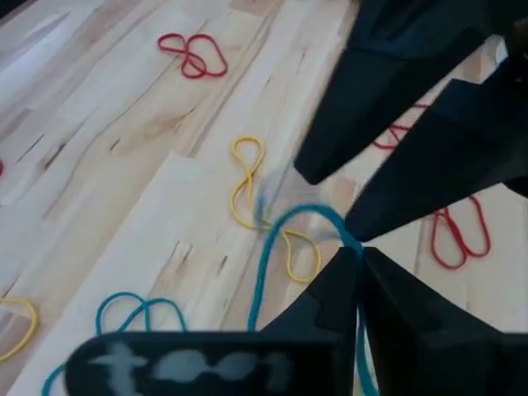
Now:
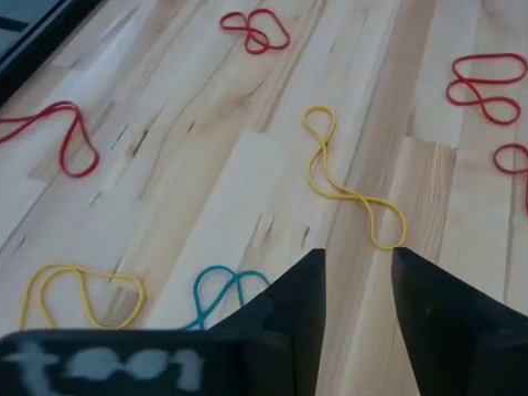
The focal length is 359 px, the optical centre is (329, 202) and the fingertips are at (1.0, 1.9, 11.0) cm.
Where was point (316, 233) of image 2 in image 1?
[234, 262]
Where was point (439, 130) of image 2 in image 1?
[361, 170]
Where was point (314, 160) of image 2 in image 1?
[239, 189]
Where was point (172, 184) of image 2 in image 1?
[86, 203]
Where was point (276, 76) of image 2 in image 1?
[210, 102]
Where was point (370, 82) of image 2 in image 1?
[302, 118]
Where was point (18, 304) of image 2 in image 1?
out of view
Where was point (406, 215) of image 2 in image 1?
[322, 250]
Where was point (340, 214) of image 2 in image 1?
[258, 245]
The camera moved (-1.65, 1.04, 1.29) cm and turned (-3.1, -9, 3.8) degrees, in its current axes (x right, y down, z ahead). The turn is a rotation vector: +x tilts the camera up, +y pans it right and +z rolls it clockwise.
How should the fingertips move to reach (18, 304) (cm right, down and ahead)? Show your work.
In image 1: out of view, so can't triangulate
Depth by eye ≈ 24.0 cm
Right of the camera ≈ -21.2 cm
Down from the camera ≈ 7.0 cm
From the fingertips = (right, down, depth) − fingertips = (-21.2, 7.0, 24.0) − (1.0, 1.9, 11.0) = (-22.2, 5.1, 13.0) cm
Is that point where the fingertips would close? no
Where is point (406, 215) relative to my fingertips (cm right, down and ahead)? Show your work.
In image 1: (322, 250)
Lens distortion: small
Without the rotation = (322, 250) rotated by (3.1, 9, -3.8) degrees = (381, 229)
Parallax in x = 381 − 406 = -25 px
Pixels from centre = 381 − 329 = 52 px
Depth = (focal length × move right − pixels from centre × move ahead) ÷ parallax = (359 × (-1.65) − 52 × 1.29) ÷ (-25) = (-592.35 − 67.08) ÷ (-25) = -659.43 ÷ (-25) = 26.4 cm
Right of the camera = (x − centre x) × depth ÷ focal length = (406 − 329) × 26.4 ÷ 359 = 5.7 cm
Down from the camera = (y − centre y) × depth ÷ focal length = (215 − 202) × 26.4 ÷ 359 = 1.0 cm
From the fingertips = (right, down, depth) − fingertips = (5.7, 1.0, 26.4) − (1.0, 1.9, 11.0) = (4.7, -0.9, 15.4) cm
Is that point where the fingertips would close? no
